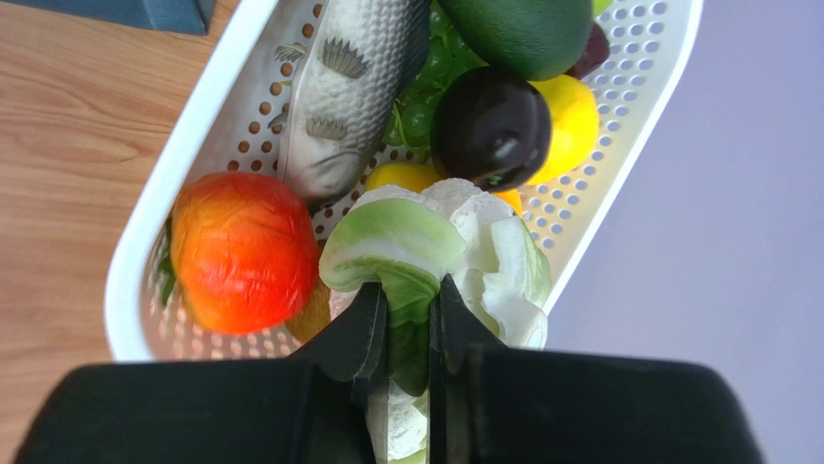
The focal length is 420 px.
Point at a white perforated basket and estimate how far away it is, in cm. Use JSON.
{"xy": [217, 106], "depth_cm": 13.7}
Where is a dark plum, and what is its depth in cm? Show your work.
Location: (491, 125)
Opposite edges: (437, 109), (549, 148)
Size in pixels = √((549 − 437)² + (148 − 109)²) = 119 px
Real size ≈ 6.0 cm
Distance = focal length × real size / size in pixels = 420 × 6.0 / 119 = 21.2 cm
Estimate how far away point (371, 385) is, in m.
0.076
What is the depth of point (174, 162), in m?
0.135
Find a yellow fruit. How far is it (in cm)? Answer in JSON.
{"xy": [571, 120], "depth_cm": 24.6}
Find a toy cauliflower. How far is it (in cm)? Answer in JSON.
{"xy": [484, 242], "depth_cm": 15.0}
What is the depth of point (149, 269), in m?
0.151
